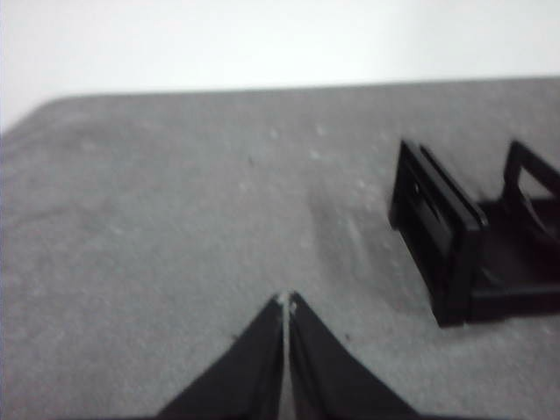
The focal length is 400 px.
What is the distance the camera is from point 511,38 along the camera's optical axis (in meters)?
0.673

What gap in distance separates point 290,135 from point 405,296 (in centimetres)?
30.7

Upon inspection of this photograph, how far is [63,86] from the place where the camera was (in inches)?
27.55

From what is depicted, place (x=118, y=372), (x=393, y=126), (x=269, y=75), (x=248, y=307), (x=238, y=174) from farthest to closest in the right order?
(x=269, y=75) > (x=393, y=126) > (x=238, y=174) > (x=248, y=307) > (x=118, y=372)

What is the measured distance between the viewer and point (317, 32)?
660 millimetres

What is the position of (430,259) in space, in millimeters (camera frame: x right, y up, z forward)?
(106, -35, 279)

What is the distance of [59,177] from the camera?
454 mm

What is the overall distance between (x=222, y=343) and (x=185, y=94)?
543 mm

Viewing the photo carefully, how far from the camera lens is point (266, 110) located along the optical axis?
62.0cm

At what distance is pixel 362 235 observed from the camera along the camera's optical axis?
1.131 feet

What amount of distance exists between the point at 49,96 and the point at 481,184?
70.0cm

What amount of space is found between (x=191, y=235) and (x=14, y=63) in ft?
1.826

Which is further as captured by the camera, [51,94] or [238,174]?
[51,94]

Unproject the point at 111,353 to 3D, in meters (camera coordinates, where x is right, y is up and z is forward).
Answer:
(-0.105, -0.090, 0.253)

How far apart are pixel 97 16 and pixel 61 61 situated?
103mm

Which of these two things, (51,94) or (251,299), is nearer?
(251,299)

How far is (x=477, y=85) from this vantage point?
68.2 centimetres

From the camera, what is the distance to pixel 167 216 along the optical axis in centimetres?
38.1

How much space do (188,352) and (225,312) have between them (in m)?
0.037

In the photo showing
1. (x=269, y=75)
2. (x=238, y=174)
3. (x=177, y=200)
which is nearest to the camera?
(x=177, y=200)

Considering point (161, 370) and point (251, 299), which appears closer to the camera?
point (161, 370)

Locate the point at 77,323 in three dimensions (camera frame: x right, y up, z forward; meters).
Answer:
(-0.137, -0.077, 0.274)

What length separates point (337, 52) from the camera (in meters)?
0.679
